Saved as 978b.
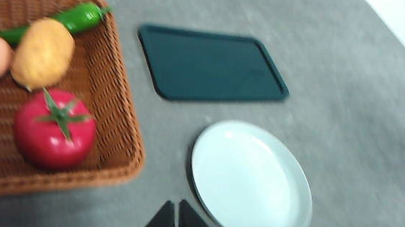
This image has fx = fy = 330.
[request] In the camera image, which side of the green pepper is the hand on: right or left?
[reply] Right
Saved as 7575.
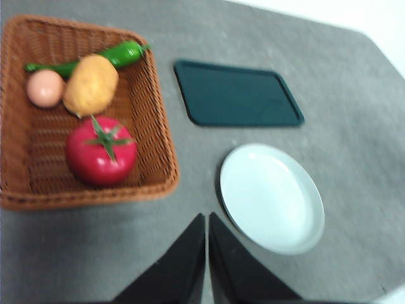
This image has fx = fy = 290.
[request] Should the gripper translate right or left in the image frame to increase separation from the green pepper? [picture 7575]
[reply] Right
